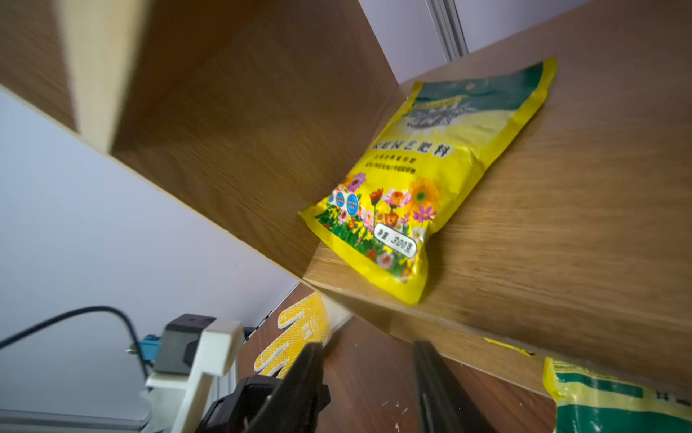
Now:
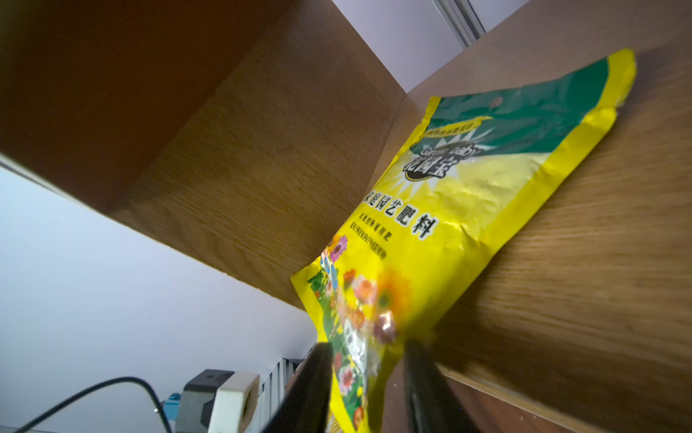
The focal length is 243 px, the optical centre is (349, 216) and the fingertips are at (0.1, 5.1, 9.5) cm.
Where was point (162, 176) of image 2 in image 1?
[170, 122]
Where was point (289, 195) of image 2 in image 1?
[290, 163]
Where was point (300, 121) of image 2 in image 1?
[306, 90]
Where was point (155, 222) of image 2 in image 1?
[160, 169]
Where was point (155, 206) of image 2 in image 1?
[161, 153]
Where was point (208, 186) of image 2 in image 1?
[216, 141]
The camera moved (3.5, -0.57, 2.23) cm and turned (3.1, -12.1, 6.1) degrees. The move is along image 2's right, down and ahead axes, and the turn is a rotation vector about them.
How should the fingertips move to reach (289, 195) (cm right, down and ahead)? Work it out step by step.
Same point in image 1: (290, 163)
Lens distortion: small
Without the rotation = (290, 163) rotated by (-3.1, 12.1, -6.1) degrees = (338, 182)
Parallax in x = 338 - 289 = 49 px
Pixels from centre = 338 - 349 = -11 px
Depth = (focal length × move right - pixels from centre × move ahead) / parallax = (243 × 3.5 - (-11) × 2.23) / 49 = (850.5 - (-24.53)) / 49 = 875.03 / 49 = 17.9 cm
Right of the camera = (x - centre x) × depth / focal length = (289 - 349) × 17.9 / 243 = -4.4 cm
Down from the camera = (y - centre y) × depth / focal length = (195 - 216) × 17.9 / 243 = -1.5 cm
From the fingertips = (right, down, depth) - fingertips = (-4.4, -1.5, 17.9) - (0.1, 5.1, 9.5) = (-4.5, -6.6, 8.4) cm
Is that point where the fingertips would close? no
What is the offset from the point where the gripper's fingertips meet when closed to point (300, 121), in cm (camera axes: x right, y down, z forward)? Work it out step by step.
Same point in image 1: (306, 90)
Lens distortion: small
Without the rotation = (306, 90) rotated by (-3.1, 12.1, -6.1) degrees = (346, 111)
Parallax in x = 346 - 300 = 46 px
Pixels from centre = 346 - 349 = -3 px
Depth = (focal length × move right - pixels from centre × move ahead) / parallax = (243 × 3.5 - (-3) × 2.23) / 46 = (850.5 - (-6.69)) / 46 = 857.19 / 46 = 18.6 cm
Right of the camera ≈ -3.8 cm
Down from the camera ≈ -6.8 cm
From the fingertips = (right, down, depth) - fingertips = (-3.8, -6.8, 18.6) - (0.1, 5.1, 9.5) = (-3.9, -11.9, 9.1) cm
Is that point where the fingertips would close? no
